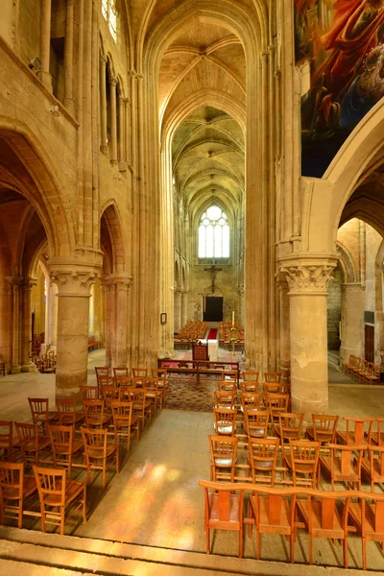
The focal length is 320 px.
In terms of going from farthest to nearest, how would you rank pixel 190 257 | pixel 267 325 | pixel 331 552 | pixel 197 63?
1. pixel 190 257
2. pixel 197 63
3. pixel 267 325
4. pixel 331 552

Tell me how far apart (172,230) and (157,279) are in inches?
426

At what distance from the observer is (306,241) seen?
295 inches

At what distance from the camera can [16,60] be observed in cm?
620

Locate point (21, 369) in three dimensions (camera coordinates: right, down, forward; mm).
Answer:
(-7583, 3610, 14422)

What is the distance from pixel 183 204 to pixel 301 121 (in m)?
30.5

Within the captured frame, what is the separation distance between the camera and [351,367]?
51.0ft

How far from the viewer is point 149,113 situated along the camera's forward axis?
15.2m

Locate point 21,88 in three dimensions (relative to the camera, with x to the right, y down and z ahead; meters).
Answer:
(-3.40, -3.97, 6.46)

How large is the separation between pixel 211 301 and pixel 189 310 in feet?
11.6

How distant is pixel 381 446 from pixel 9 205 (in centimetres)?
1556

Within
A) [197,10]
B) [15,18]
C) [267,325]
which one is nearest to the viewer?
[15,18]

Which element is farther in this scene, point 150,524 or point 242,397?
point 242,397

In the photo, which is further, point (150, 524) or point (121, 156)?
point (121, 156)

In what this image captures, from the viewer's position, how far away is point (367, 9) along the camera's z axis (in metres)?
6.34

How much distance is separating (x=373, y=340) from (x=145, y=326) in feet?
38.0

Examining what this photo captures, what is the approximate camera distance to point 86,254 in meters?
8.70

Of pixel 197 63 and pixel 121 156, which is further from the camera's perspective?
pixel 197 63

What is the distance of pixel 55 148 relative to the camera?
776cm

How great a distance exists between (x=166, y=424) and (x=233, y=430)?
8.05 ft

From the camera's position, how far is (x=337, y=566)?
11.5 feet

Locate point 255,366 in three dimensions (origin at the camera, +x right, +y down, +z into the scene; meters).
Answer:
(2.55, 3.12, 12.94)

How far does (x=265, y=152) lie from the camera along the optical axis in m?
12.9
